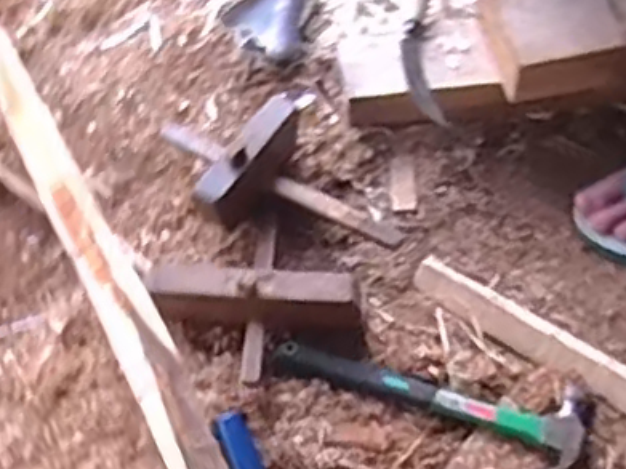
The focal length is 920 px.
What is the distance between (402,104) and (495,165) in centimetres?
11.2

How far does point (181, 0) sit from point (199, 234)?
0.320 m

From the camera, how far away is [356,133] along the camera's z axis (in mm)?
946

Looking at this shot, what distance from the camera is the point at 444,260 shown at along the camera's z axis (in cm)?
88.5

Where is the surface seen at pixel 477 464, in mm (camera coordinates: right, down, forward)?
(135, 189, 777)

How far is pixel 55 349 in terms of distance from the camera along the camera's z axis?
828 millimetres

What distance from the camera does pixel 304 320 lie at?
2.673 feet

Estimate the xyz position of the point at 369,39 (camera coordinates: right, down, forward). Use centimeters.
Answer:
(6.0, -20.9, 96.9)

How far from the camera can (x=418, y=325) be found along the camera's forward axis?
2.741ft

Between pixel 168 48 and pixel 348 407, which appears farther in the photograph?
pixel 168 48

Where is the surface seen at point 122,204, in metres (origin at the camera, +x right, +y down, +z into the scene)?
(-0.194, -0.031, 0.921)

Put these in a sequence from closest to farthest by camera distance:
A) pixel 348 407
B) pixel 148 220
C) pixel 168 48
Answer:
pixel 348 407, pixel 148 220, pixel 168 48

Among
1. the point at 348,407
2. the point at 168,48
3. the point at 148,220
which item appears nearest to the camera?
the point at 348,407

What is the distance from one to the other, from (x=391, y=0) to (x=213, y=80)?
21.9 centimetres

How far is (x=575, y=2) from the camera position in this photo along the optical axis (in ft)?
2.818

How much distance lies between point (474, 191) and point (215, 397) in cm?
32.7

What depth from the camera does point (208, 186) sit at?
0.834 meters

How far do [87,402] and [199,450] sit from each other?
222 mm

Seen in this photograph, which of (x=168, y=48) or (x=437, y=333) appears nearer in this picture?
(x=437, y=333)

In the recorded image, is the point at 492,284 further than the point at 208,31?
No

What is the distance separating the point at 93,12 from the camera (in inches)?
41.48

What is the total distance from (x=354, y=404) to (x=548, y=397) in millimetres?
166

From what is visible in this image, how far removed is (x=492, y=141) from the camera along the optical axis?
3.050 ft
